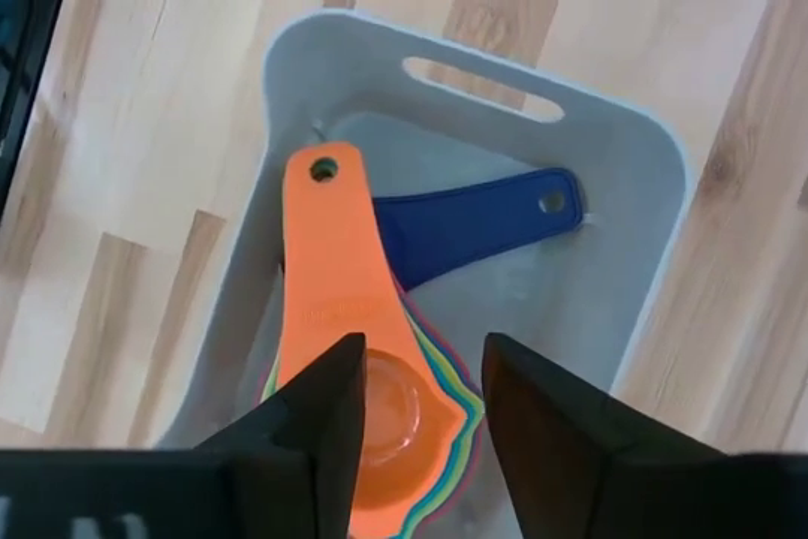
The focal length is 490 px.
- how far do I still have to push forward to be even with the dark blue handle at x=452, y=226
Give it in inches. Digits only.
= 4.9
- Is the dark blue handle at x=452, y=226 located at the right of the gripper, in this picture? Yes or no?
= Yes.
